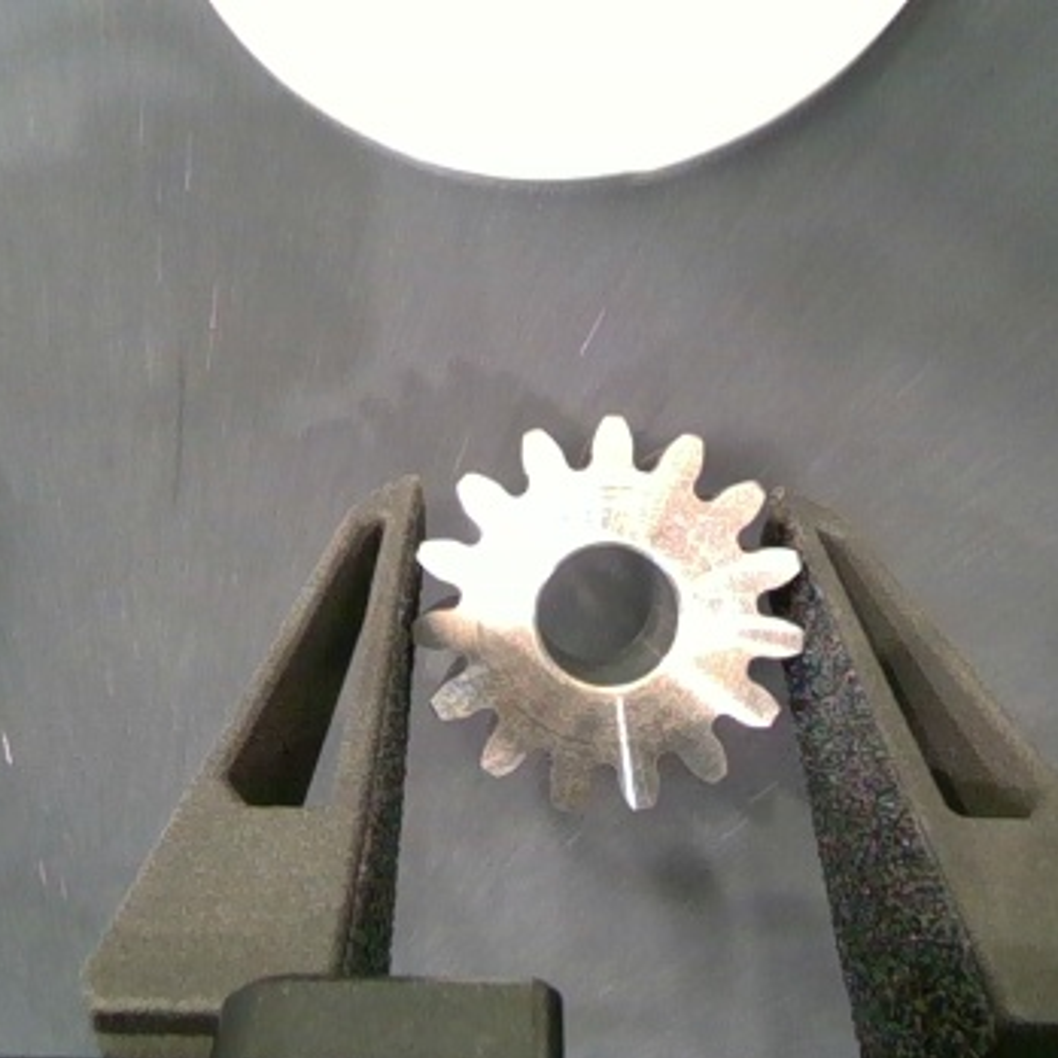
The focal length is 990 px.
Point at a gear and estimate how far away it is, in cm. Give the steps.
Location: (621, 703)
Endpoints: (609, 418), (609, 764)
Apparent size = 764 − 418 = 346 px
Physical size ≈ 3.7 cm
Depth = focal length × physical size ÷ apparent size = 990 × 3.7 ÷ 346 = 10.6 cm
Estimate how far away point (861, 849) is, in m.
0.089
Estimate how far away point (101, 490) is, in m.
0.168
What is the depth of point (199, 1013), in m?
0.063
